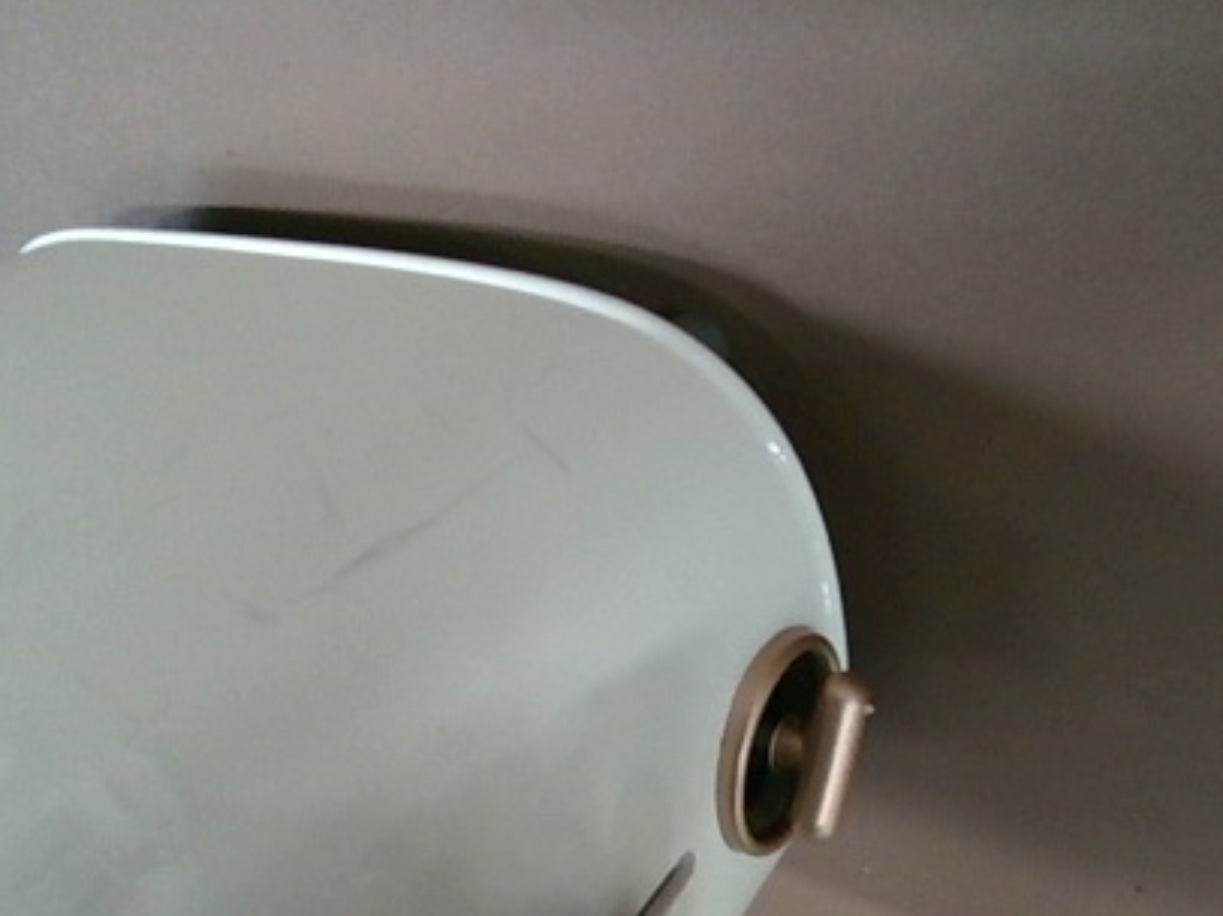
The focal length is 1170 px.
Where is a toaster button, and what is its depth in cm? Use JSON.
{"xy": [832, 754], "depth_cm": 19.3}
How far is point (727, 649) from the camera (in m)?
0.180
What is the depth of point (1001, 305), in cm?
17.4
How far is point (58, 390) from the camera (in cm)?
17.8
